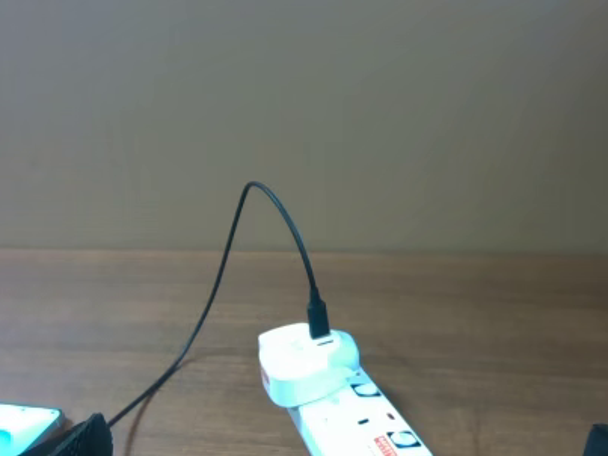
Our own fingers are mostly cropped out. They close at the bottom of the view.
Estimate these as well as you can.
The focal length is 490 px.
State whether the phone @ (8, 428) appears left or right of the gripper. Left
